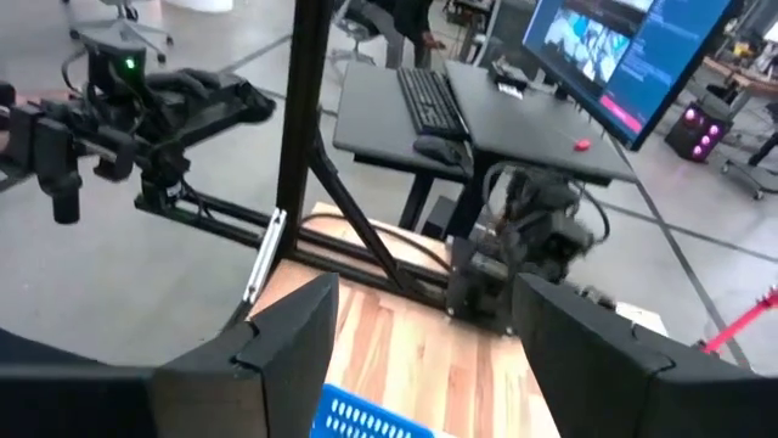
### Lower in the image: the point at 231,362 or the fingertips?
the point at 231,362

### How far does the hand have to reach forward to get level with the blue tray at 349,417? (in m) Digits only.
0.172

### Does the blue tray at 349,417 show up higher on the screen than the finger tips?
no

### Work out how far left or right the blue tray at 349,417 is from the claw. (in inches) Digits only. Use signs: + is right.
-1.8

